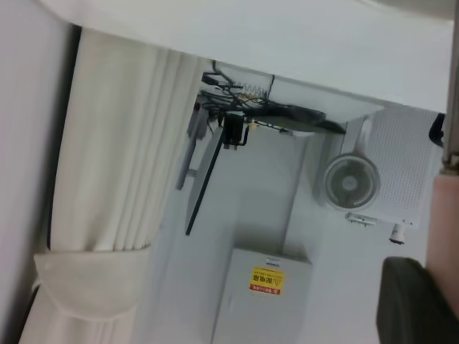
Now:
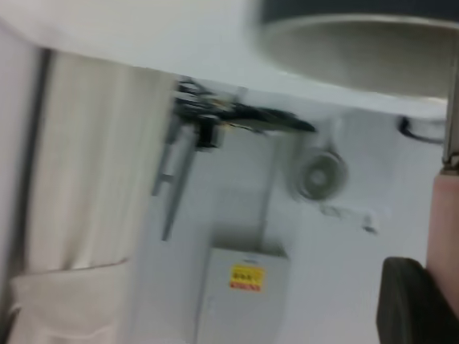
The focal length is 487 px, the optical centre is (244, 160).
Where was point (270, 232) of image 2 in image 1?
[292, 237]
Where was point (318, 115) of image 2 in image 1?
[349, 116]
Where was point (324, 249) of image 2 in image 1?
[348, 256]
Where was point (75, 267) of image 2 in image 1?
[96, 249]
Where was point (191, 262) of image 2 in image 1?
[212, 262]
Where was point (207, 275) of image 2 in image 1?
[228, 276]
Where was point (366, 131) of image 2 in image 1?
[396, 137]
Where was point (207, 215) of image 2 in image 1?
[230, 215]
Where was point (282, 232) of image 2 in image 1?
[305, 236]
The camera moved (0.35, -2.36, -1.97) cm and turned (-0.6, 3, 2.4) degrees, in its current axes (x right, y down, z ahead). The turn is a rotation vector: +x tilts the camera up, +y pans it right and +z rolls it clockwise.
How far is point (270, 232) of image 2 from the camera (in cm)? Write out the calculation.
Match in image 1: (292, 237)
Lens distortion: small
Corrected for the turn = (292, 237) rotated by (0.6, -3, -2.4) degrees = (269, 230)
Parallax in y = 230 − 232 = -2 px, too small to triangulate
Depth by eye ≈ 325.5 cm
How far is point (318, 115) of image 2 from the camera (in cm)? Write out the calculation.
Match in image 1: (349, 116)
Lens distortion: small
Corrected for the turn = (349, 116) rotated by (0.6, -3, -2.4) degrees = (321, 108)
Parallax in y = 108 − 115 = -7 px, too small to triangulate
Depth by eye ≈ 160.0 cm
